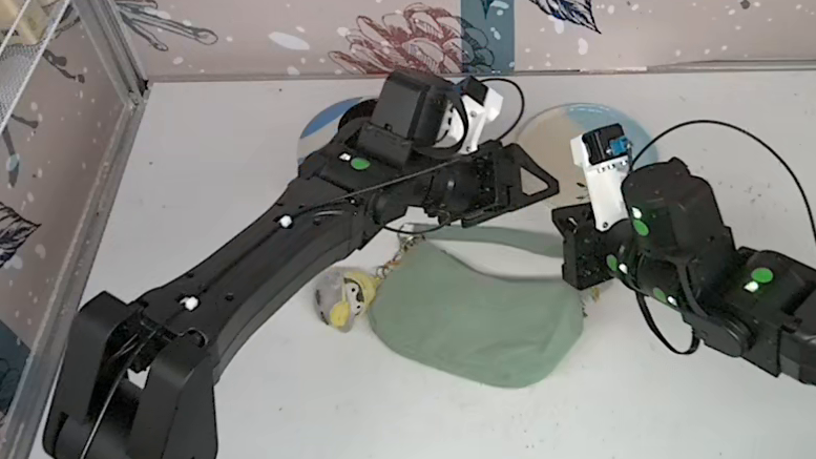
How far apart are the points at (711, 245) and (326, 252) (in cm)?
30.2
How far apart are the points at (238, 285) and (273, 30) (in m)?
0.776
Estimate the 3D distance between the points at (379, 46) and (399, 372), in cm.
54.3
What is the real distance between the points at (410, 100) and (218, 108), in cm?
64.3
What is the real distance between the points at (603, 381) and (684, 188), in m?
0.404
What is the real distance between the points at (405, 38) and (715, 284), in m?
0.747
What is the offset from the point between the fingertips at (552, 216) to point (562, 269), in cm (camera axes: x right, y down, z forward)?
-0.1, 4.2, -7.9
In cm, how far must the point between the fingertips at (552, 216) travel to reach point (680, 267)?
22.2
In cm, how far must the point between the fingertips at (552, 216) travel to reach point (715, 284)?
22.4
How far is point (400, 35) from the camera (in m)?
1.232
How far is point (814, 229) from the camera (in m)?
0.621
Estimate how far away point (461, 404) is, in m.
0.888
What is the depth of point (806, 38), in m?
1.253
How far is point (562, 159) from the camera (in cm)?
112.5
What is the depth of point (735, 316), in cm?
56.5
